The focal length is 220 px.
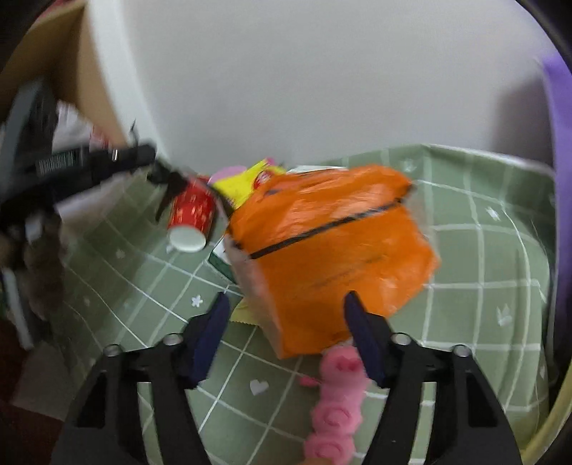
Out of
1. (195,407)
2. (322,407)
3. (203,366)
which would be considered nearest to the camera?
(203,366)

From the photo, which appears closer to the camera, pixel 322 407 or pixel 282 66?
pixel 322 407

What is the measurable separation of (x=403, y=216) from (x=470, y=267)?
8.5cm

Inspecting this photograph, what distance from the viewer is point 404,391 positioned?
0.157ft

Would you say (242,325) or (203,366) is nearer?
(203,366)

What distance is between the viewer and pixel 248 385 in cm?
15.6

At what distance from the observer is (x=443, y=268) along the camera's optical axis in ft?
0.510

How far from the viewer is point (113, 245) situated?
0.917 feet

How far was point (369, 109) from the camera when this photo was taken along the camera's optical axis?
0.190m

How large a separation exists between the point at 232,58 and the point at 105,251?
1.087ft

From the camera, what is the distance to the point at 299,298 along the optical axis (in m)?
0.130

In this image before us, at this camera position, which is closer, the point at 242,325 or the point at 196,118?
the point at 242,325

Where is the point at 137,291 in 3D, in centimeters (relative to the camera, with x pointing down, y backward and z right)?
(6.7, -25.1, -19.8)

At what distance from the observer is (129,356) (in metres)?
0.065

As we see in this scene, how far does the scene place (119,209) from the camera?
27.4 centimetres

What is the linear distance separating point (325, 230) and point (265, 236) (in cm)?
3.6

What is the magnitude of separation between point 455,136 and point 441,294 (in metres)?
0.163

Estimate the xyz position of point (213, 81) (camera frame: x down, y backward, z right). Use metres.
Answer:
(-0.208, -0.223, -0.090)

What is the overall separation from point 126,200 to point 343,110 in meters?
0.330

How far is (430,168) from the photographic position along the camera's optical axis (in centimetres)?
18.2

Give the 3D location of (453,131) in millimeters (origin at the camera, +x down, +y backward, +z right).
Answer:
(-116, -160, 178)

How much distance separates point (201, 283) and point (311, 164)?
198 millimetres

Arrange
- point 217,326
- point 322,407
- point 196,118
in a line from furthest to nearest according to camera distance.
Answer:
point 196,118 → point 322,407 → point 217,326
